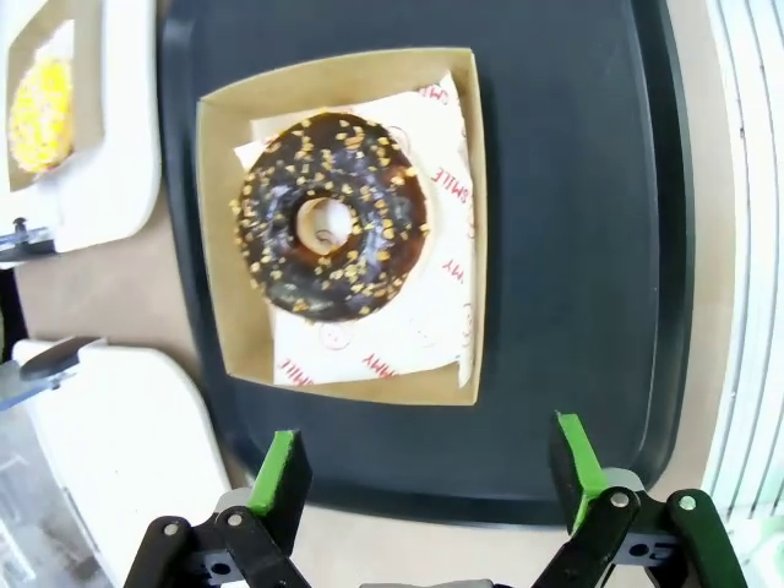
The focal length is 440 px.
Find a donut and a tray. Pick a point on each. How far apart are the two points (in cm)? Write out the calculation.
Donut: at (341, 158), depth ≈ 17.2 cm
Tray: at (592, 227), depth ≈ 18.1 cm
Offset across the image ≈ 11.2 cm
Depth offset = 18.1 - 17.2 = 0.9 cm
Total distance = √(offset across the image² + depth offset²) = √(11.2² + 0.9²) = 11.2 cm
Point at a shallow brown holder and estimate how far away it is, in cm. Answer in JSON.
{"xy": [352, 79], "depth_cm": 17.8}
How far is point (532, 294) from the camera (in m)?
0.197
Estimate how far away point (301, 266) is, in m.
0.188
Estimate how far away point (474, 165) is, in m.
0.183
